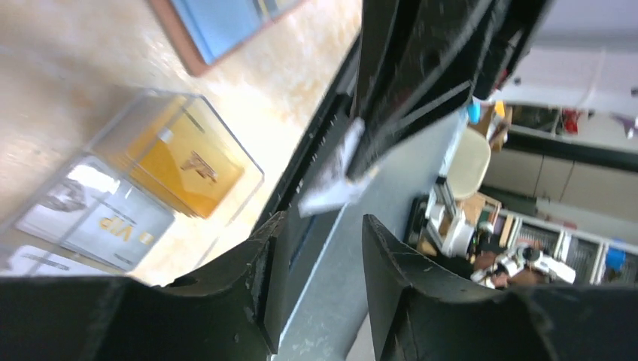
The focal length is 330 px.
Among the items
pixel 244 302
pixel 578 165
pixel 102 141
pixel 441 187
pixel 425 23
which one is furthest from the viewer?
pixel 578 165

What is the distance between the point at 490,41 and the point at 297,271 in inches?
15.24

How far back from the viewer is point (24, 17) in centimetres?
18.0

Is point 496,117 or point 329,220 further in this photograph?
point 496,117

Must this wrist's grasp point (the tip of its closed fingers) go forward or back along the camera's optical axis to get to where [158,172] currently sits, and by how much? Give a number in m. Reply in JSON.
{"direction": "forward", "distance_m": 0.073}

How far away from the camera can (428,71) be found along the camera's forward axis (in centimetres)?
13.0

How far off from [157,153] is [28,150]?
0.071 metres

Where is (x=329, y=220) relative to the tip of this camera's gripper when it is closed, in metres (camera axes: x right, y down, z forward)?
(0.007, 0.041, 0.344)

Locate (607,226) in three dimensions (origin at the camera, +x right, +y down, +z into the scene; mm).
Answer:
(3273, 533, 3713)

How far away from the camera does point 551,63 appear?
349 millimetres

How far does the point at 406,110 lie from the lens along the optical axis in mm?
154

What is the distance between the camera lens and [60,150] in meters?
0.208

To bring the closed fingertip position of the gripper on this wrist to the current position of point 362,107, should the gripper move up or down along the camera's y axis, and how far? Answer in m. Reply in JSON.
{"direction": "up", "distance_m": 0.055}

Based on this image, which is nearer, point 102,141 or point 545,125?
point 102,141

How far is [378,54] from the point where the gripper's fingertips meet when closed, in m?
0.078

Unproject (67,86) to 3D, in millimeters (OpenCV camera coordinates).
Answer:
(-162, -59, 203)

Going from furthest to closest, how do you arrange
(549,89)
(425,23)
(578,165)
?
(578,165), (549,89), (425,23)

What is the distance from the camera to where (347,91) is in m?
0.452

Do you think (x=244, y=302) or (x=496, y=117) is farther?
(x=496, y=117)

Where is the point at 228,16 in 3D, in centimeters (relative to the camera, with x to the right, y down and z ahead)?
(-8.1, -13.9, 27.2)

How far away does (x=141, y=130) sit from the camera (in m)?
0.208

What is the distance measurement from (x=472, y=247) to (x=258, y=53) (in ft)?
3.162

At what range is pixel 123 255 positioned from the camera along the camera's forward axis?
0.835ft

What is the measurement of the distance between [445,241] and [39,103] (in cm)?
105.9

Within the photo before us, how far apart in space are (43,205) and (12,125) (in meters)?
0.052

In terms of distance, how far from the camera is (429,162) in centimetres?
80.0

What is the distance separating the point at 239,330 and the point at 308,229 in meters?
0.397
